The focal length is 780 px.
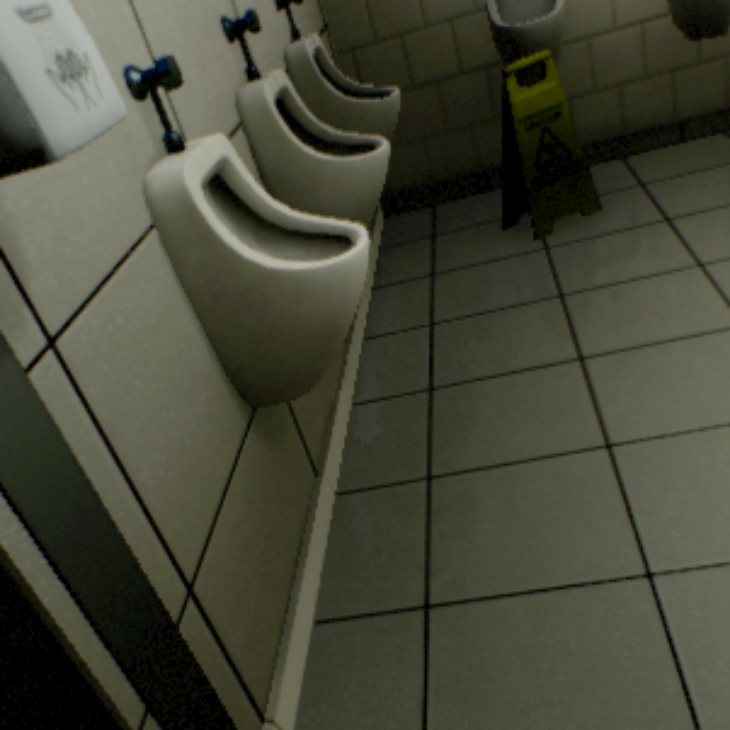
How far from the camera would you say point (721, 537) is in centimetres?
170

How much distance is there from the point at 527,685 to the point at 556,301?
5.69 feet

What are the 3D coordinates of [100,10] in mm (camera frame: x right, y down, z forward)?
(-482, -635, 1504)

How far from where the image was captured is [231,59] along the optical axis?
2260 mm

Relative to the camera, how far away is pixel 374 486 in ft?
7.34

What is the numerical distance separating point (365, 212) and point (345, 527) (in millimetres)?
944

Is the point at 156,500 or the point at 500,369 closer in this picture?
the point at 156,500

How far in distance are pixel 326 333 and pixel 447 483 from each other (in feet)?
2.30

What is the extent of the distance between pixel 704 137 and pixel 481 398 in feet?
8.03

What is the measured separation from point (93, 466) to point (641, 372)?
1766mm

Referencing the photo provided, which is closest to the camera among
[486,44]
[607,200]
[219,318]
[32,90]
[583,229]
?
[32,90]

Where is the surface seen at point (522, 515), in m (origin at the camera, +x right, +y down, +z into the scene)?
(0.40, 0.39, 1.95)

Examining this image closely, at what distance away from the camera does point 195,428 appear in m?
1.48

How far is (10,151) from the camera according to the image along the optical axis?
2.47ft

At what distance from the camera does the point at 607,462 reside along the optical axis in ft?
6.69

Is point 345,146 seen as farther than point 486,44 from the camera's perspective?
No

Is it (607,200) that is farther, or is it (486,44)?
(486,44)

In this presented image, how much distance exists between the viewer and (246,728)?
1390 mm

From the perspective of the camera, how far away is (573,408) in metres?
2.30

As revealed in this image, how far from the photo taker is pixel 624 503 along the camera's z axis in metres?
1.88

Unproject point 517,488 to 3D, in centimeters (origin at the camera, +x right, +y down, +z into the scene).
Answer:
(41, 34, 205)

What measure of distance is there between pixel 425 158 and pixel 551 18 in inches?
36.9

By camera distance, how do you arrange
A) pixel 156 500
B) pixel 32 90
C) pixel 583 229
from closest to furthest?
pixel 32 90 < pixel 156 500 < pixel 583 229
